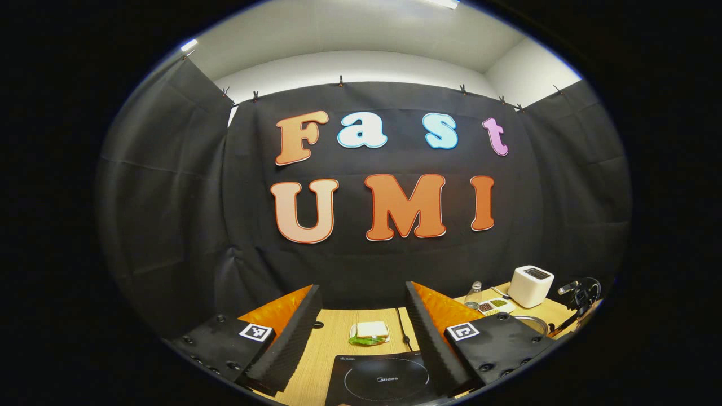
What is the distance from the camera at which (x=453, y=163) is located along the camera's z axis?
26.60 inches

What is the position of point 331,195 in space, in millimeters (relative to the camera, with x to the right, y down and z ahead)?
(-108, -31, 657)

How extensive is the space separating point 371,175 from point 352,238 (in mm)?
277

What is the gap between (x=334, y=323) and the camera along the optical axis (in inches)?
20.27

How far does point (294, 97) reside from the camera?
0.730m

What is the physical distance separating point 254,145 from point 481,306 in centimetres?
128.5

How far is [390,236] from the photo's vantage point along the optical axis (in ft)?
2.137

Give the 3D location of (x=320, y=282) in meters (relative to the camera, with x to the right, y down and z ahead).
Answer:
(-0.164, 0.364, 0.651)

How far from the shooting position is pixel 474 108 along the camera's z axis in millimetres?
723

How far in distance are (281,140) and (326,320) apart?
2.819 ft

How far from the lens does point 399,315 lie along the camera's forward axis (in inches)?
22.35

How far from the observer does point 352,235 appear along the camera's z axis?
2.153ft

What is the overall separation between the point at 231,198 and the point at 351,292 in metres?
0.695

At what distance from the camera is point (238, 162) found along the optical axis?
67.6 centimetres

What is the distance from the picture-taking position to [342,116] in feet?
2.317

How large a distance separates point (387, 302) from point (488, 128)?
1089 mm

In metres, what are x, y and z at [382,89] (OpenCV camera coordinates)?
(0.111, -0.652, 0.735)

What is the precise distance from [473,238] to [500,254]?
230mm
